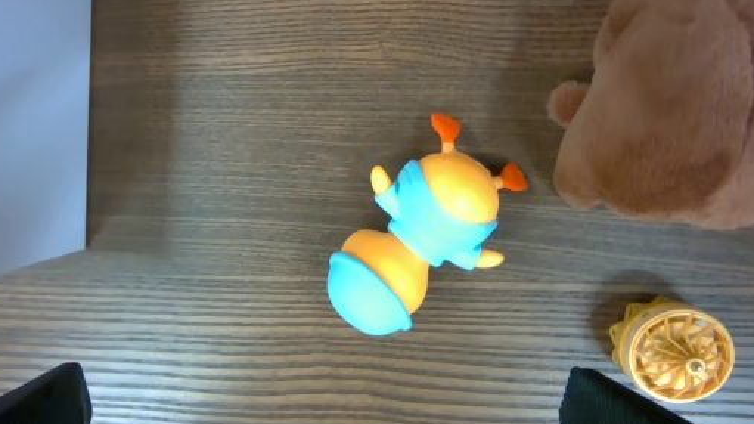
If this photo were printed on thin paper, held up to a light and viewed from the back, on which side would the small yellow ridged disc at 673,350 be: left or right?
Left.
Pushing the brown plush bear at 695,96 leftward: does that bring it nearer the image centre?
Yes.
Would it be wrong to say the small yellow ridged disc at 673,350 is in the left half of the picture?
Yes.
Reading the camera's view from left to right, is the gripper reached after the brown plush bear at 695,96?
No.
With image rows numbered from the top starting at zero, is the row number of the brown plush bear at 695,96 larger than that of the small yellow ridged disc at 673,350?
No.
